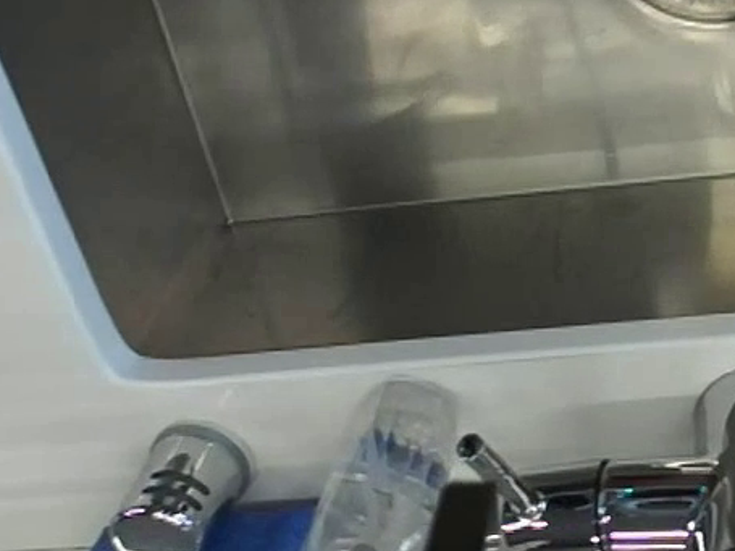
[request] What's the depth of the spot at (724, 493) in this frame in centimetres?
[reply] 42.4 cm
[request] Estimate depth: the spot at (401, 228). [centimetres]
[reply] 65.6 cm
[request] Estimate the camera's range to the spot at (238, 314). [centimetres]
[reply] 60.6 cm
